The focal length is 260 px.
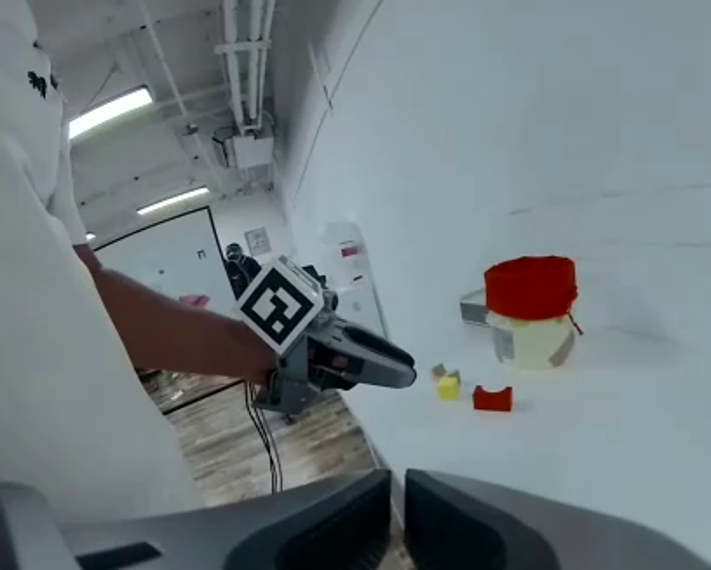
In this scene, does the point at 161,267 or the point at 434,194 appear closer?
the point at 434,194

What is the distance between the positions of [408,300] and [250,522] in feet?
4.631

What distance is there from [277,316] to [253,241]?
541.4cm

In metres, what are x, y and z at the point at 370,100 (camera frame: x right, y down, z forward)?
(0.048, -0.932, 1.247)

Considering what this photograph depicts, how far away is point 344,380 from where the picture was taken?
29.0 cm

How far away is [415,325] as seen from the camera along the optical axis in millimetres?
1424

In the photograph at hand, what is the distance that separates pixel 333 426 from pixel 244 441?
720 millimetres

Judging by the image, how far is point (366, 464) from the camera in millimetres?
1153

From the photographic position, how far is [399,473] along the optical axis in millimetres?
283

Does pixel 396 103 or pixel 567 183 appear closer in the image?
pixel 567 183

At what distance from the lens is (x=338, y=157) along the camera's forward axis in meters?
1.834

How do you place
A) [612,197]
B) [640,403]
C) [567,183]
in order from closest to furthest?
[640,403], [612,197], [567,183]

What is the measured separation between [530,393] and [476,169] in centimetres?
68.7

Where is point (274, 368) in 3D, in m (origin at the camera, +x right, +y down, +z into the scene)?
(-0.089, 0.087, 0.272)

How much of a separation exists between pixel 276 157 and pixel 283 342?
4.551 metres

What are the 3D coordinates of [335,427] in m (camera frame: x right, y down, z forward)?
(-0.153, 0.915, 1.554)

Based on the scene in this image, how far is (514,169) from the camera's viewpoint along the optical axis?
63.1 centimetres

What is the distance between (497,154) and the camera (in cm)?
67.3

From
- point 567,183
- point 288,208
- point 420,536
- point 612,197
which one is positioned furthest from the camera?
point 288,208

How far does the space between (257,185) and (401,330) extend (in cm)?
475.5

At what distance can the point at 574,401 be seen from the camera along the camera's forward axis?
0.942 ft

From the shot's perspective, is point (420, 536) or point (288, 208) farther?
point (288, 208)

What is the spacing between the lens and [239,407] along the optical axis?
7.534ft
